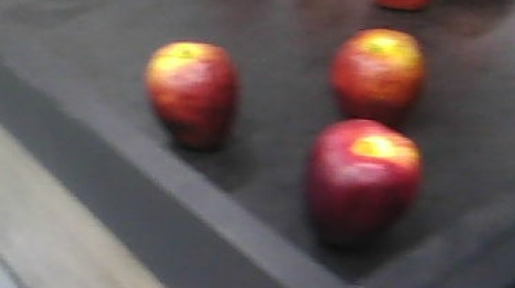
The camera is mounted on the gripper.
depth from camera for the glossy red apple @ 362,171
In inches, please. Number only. 16.2
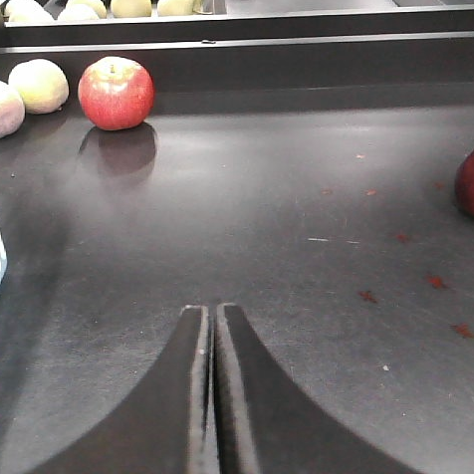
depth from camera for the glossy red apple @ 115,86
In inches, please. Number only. 25.4
